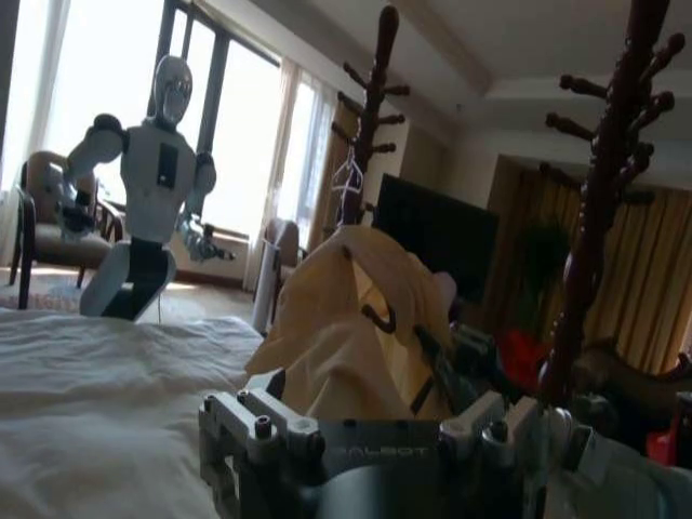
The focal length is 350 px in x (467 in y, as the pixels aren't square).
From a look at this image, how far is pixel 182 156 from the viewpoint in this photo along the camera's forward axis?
64.00 inches

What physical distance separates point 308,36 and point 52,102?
2401 millimetres

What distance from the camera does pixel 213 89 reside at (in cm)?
430.3

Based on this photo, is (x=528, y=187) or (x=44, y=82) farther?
(x=528, y=187)

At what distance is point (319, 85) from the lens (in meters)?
5.119

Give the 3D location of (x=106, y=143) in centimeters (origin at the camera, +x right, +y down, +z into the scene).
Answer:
(-102.5, -37.5, 145.6)

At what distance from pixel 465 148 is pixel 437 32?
2.203 metres

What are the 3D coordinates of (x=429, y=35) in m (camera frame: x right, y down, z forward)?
(0.729, -1.600, 3.281)

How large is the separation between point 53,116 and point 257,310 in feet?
7.600

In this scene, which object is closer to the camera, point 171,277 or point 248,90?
point 171,277

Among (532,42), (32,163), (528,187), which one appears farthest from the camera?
(528,187)

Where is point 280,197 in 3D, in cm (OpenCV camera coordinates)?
(-99.0, -68.7, 489.1)

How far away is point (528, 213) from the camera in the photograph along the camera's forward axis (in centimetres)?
510.6

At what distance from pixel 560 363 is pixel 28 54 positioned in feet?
12.279

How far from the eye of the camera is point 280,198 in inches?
192.72

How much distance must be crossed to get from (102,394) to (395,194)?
399.0 cm

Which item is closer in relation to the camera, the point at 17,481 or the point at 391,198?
the point at 17,481

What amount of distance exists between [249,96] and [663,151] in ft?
16.005

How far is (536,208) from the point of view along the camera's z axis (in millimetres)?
5028

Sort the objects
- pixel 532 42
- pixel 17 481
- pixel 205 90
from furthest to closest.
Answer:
pixel 205 90 → pixel 532 42 → pixel 17 481

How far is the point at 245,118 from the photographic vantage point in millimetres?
4631

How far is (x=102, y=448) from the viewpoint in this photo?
766 mm

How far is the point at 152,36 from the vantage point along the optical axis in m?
3.794
